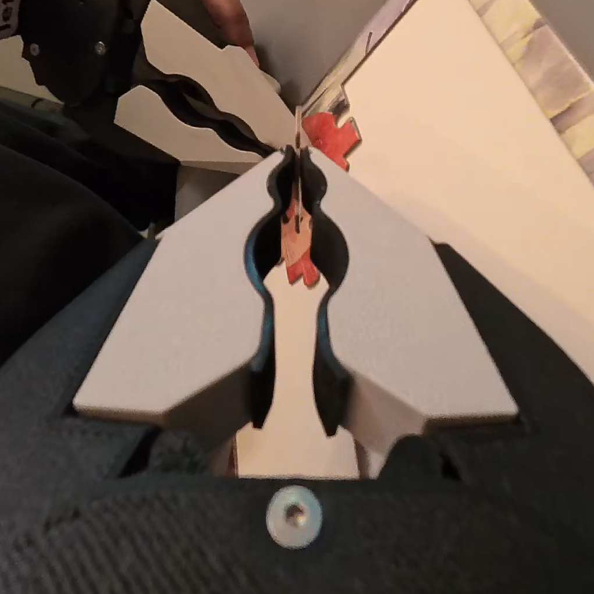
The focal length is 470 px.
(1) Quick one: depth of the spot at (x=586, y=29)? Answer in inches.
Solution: About 4.3 in from the camera.
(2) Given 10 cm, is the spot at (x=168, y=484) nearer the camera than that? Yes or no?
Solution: Yes
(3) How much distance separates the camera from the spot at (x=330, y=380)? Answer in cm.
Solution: 7.7 cm from the camera.
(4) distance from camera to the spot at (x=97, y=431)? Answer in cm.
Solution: The spot at (x=97, y=431) sits about 6.8 cm away.
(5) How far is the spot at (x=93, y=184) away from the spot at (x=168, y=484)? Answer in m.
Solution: About 0.414 m.
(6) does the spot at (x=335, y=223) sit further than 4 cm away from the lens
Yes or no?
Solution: Yes
